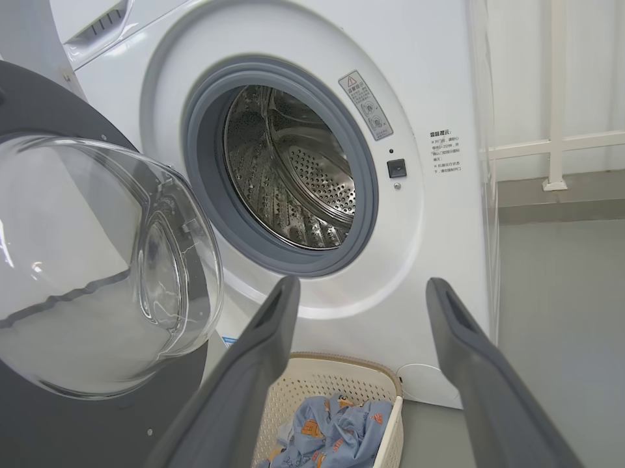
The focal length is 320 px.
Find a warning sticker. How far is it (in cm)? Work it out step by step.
Position in the image: (351, 82)
Edge pixels: (347, 75), (386, 136)
Size in the image = √((386 − 347)² + (136 − 75)²) = 72 px
Physical size ≈ 7.9 cm
Depth = focal length × physical size ÷ size in the image = 320 × 7.9 ÷ 72 = 35.1 cm
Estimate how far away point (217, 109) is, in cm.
47.3
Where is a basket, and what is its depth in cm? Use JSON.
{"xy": [319, 374], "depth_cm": 59.8}
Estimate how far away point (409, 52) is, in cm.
30.2
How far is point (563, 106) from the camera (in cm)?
92.2
